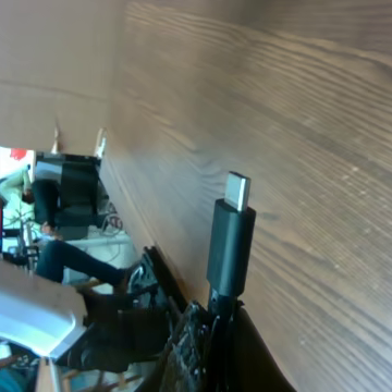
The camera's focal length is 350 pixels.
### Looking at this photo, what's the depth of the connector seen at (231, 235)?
0.087 meters

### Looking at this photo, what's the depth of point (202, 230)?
0.466 meters

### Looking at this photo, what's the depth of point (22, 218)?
2.838 meters

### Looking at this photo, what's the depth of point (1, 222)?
2.800 meters

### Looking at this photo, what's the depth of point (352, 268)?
0.267 meters

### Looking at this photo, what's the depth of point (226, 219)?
0.088 meters

